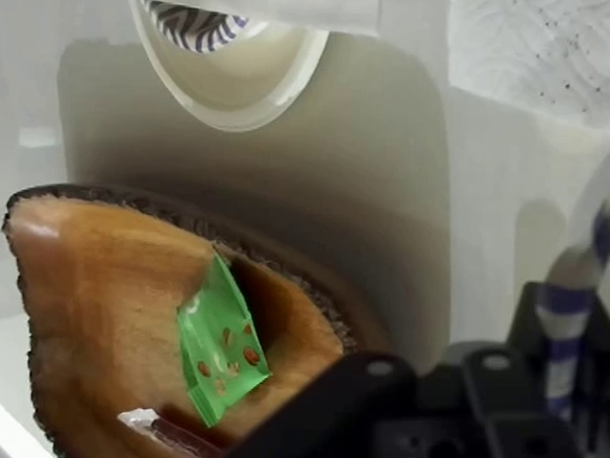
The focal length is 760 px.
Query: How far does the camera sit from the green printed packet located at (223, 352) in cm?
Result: Around 50.1 centimeters.
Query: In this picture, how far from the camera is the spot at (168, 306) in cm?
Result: Around 58.9 centimeters.
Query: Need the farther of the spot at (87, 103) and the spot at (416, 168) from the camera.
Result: The spot at (87, 103).
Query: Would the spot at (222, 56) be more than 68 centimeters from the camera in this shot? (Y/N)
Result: N.
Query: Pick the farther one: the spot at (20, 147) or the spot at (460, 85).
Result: The spot at (20, 147).
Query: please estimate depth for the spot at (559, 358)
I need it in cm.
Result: Around 13.4 centimeters.
